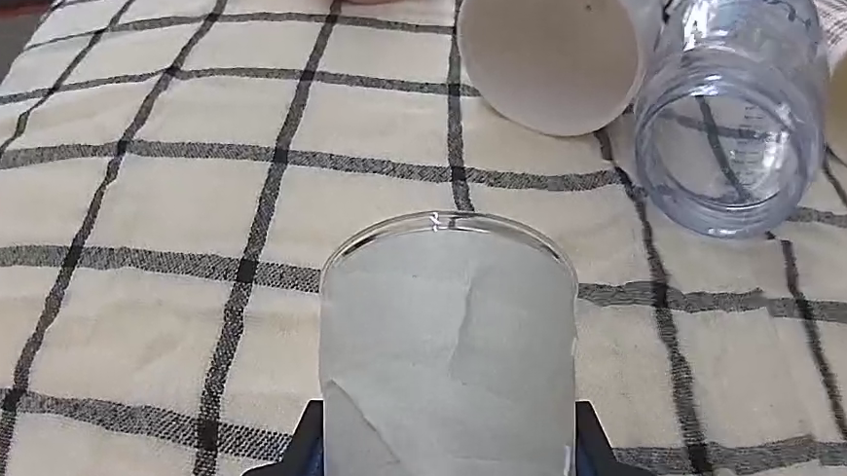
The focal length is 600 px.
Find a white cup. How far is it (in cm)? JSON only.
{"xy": [560, 29], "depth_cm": 18.7}
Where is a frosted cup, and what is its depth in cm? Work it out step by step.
Pixel: (446, 314)
Endpoints: (324, 418), (573, 420)
Apparent size = √((573 − 324)² + (420 − 418)²) = 249 px
Physical size ≈ 4.2 cm
Distance = focal length × physical size ÷ apparent size = 600 × 4.2 ÷ 249 = 10.1 cm
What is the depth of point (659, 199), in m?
0.186
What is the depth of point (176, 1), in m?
0.272
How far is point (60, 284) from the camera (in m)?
0.151
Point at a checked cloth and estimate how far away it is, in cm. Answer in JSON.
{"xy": [56, 346], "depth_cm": 13.8}
